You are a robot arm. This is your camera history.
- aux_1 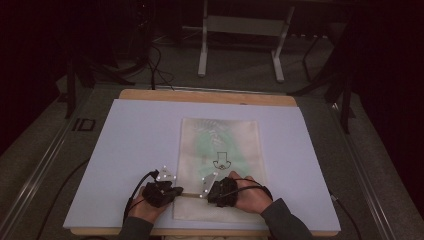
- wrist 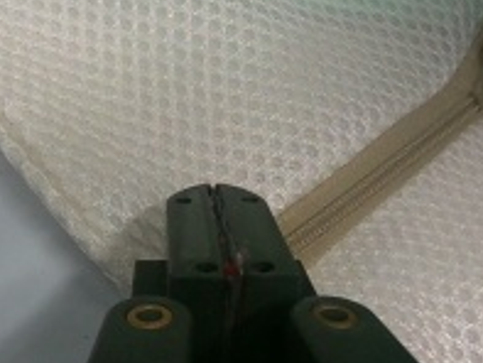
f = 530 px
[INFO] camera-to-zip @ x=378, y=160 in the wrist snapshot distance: 0.124 m
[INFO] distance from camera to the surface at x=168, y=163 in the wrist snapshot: 0.118 m
